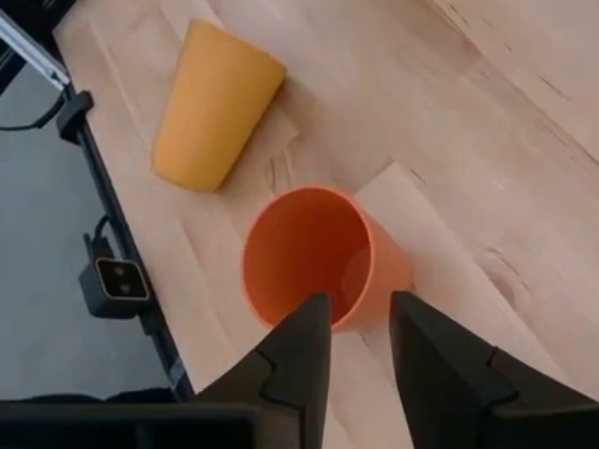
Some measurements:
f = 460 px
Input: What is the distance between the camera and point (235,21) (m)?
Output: It's 0.45 m away.
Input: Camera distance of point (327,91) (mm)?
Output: About 377 mm from the camera.
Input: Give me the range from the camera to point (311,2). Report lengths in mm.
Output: It's about 407 mm away.
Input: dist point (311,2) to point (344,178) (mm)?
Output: Around 174 mm.
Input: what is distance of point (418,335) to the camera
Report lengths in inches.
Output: Estimated at 3 in.
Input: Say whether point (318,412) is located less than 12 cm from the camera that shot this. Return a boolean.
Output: true
